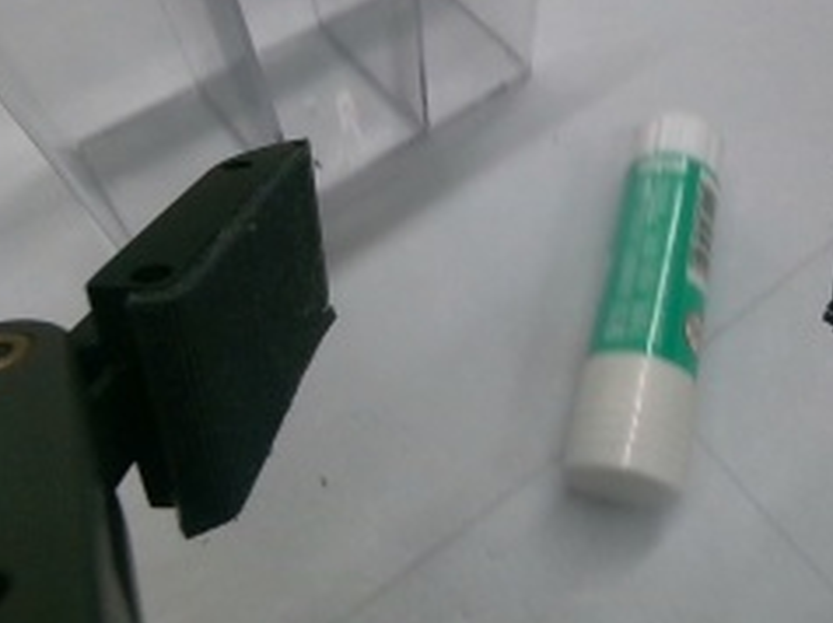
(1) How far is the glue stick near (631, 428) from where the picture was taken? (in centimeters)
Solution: 15.3
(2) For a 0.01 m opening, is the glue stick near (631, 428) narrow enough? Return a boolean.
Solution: false
